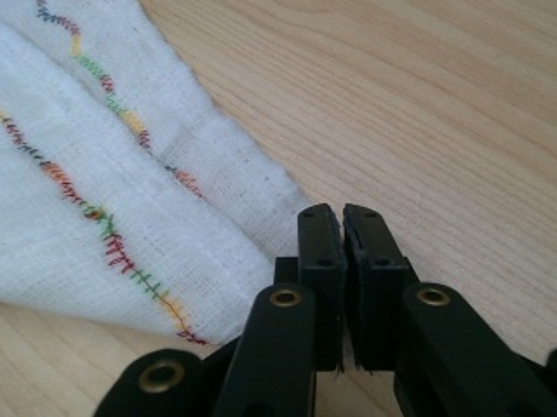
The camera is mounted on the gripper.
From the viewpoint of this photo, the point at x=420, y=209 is 11.8 cm away.
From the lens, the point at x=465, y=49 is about 14.3 cm away.
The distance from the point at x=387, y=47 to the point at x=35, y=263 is 13.7 cm.
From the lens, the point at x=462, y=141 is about 12.6 cm away.
